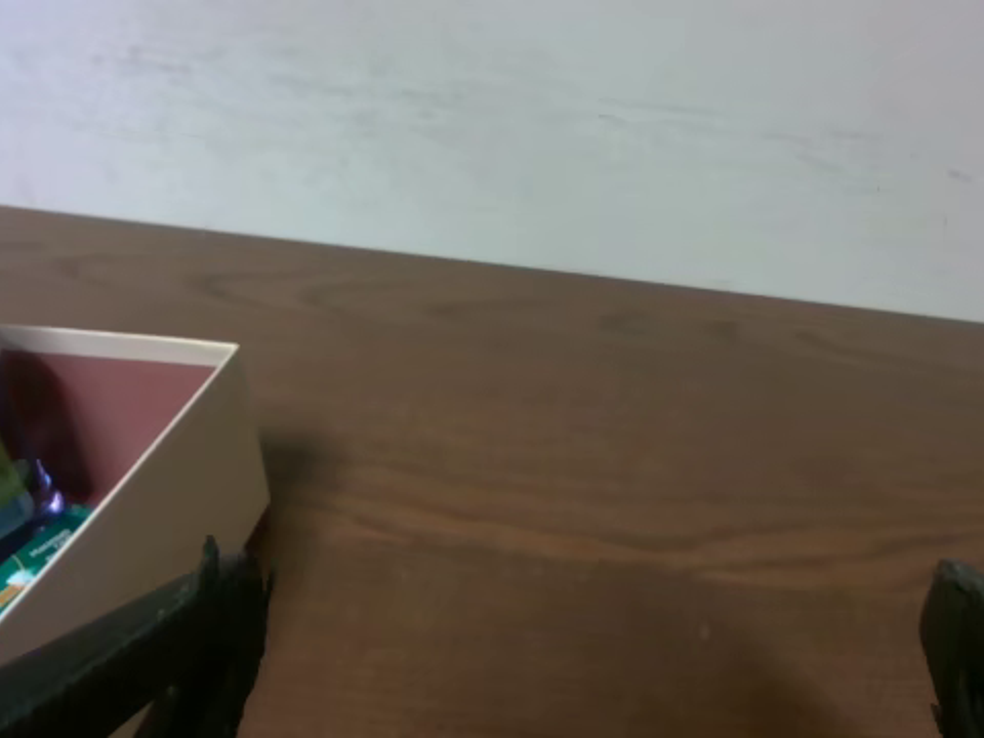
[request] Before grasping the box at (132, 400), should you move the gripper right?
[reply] nope
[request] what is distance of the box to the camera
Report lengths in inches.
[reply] 11.8
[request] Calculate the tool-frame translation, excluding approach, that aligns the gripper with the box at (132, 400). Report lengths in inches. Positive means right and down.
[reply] [-8.3, 2.7]
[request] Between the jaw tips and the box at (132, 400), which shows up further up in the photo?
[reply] the box at (132, 400)
